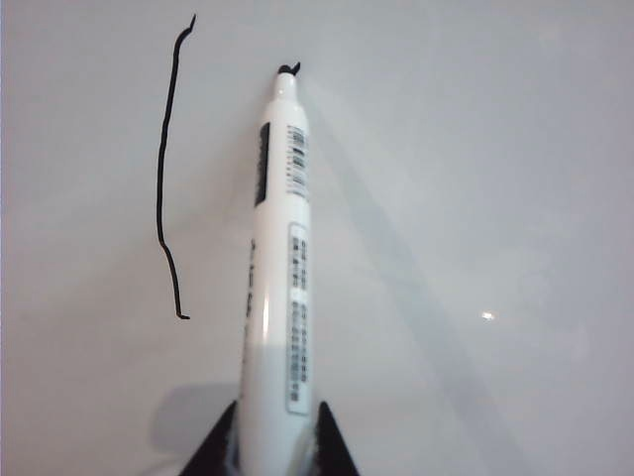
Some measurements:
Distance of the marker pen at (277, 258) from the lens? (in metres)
0.107
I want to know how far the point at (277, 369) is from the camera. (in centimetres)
9.5
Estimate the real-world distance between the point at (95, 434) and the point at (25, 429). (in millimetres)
67
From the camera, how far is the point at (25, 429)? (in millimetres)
299
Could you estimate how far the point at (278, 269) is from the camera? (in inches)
4.1
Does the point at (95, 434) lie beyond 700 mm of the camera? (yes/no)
no
